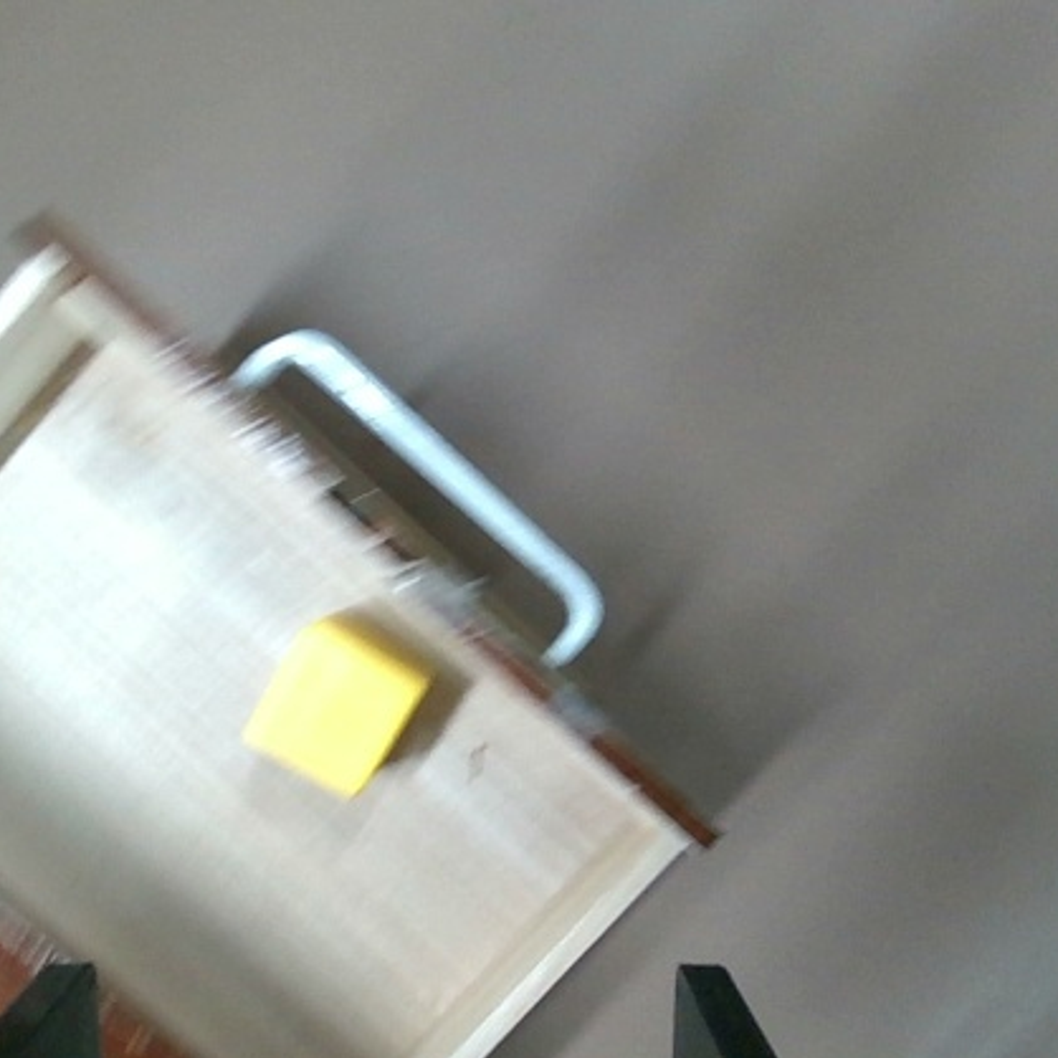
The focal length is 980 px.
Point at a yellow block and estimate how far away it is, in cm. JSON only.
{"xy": [345, 694], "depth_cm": 38.0}
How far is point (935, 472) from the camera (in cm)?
48.3
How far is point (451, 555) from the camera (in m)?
0.511
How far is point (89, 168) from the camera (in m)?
0.506
